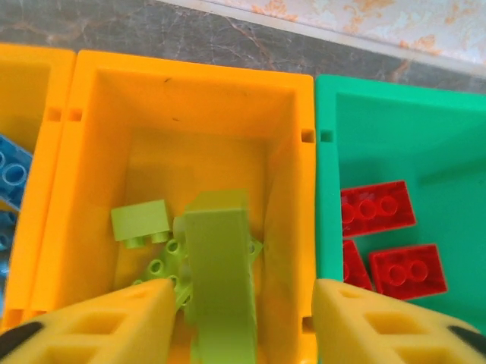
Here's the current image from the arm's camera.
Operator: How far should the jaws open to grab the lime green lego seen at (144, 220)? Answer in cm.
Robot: 3.1 cm wide.
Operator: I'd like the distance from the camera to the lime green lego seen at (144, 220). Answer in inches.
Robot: I'd estimate 6.9 in.
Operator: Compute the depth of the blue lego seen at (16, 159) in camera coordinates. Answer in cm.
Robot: It's about 18.0 cm away.
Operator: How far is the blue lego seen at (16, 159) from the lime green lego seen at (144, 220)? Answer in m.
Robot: Around 0.089 m, point to point.
